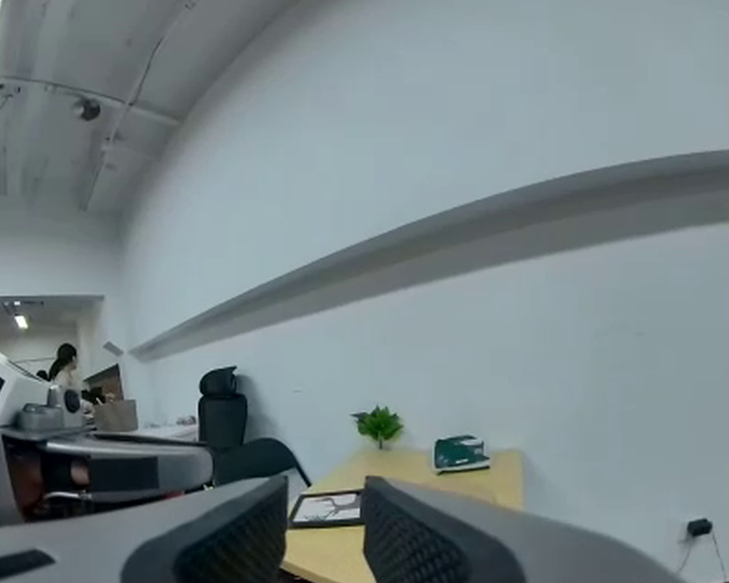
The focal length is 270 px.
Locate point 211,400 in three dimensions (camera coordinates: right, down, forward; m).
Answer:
(-0.858, 0.600, 1.318)

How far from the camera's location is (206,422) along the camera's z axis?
1272 millimetres

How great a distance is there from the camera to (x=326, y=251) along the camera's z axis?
1.01m

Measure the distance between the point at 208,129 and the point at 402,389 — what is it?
200.2 cm

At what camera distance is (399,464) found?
32.56 inches

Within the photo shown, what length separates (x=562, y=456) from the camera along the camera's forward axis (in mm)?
690

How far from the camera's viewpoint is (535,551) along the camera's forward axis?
0.04 meters

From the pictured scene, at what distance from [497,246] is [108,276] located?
363.7cm

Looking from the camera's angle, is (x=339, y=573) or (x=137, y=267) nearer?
(x=339, y=573)

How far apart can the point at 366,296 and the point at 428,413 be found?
1.626 ft

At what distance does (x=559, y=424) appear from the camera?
0.72 meters

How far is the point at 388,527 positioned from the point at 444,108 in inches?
41.65

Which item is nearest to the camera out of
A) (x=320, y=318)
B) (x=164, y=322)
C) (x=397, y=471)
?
(x=397, y=471)

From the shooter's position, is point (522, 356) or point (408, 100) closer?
point (522, 356)

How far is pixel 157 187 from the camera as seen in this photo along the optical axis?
6.616ft

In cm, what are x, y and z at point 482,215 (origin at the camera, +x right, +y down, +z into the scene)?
(38.1, -25.1, 88.4)

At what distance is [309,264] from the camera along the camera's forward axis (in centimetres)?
106.2

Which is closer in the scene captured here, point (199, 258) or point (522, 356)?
point (522, 356)

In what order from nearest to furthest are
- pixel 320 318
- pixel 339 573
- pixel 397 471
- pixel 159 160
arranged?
pixel 339 573 < pixel 397 471 < pixel 320 318 < pixel 159 160

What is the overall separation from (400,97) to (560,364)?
3.336 ft

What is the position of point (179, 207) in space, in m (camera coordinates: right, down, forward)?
(-1.293, -0.652, 1.715)

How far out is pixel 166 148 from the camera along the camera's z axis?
2014 mm

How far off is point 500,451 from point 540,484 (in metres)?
0.18
